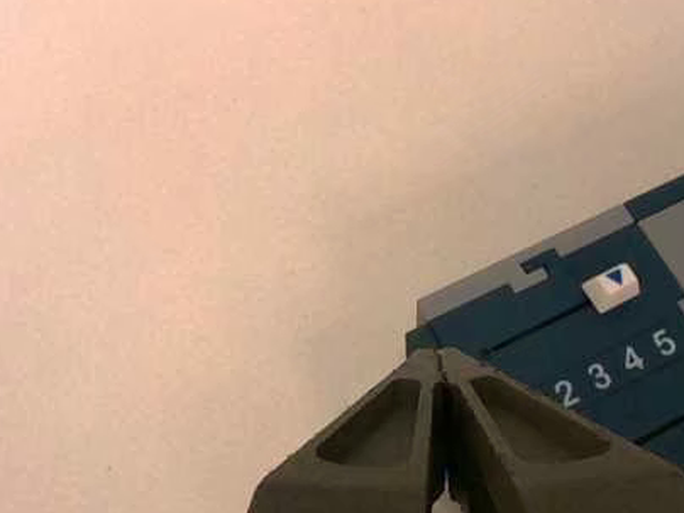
What distance is the spot at pixel (608,312) from the camera at? (in mm)

287 mm.

Estimate depth: the spot at pixel (305,229). (in mm)

412 mm.

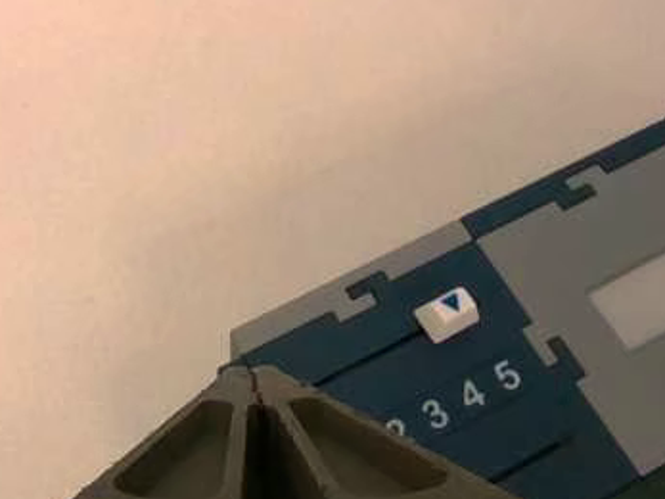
What distance is the spot at pixel (330,237) from the camera at? (in mm)

417 mm.

Estimate depth: the spot at pixel (662,486). (in mm)

296 mm.

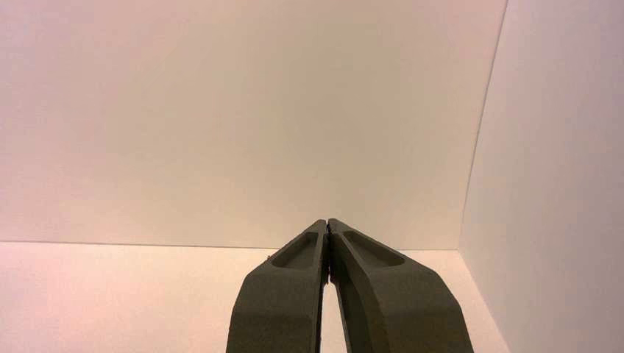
What distance is the spot at pixel (452,226) from the camera at? (in mm)

633 mm.

Estimate depth: the spot at pixel (380,91). (in mm)

533 mm.

